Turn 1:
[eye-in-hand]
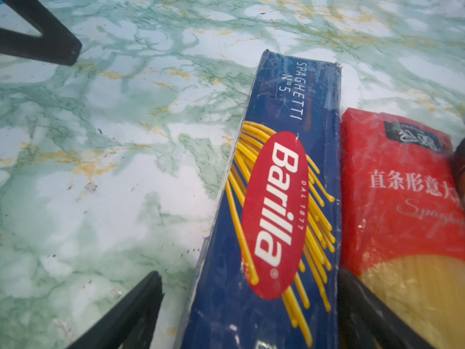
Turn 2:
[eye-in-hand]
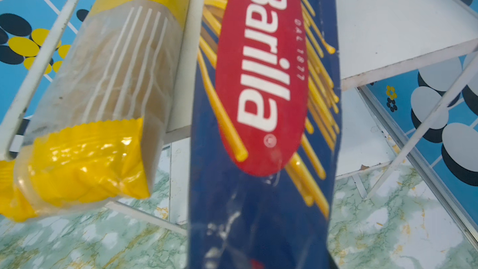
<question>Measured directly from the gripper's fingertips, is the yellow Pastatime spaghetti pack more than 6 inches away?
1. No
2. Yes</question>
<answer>1. No</answer>
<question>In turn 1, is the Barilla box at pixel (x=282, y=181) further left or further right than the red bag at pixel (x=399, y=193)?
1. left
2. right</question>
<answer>1. left</answer>
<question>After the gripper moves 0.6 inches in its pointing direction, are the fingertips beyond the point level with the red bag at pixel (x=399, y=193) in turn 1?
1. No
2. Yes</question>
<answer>1. No</answer>
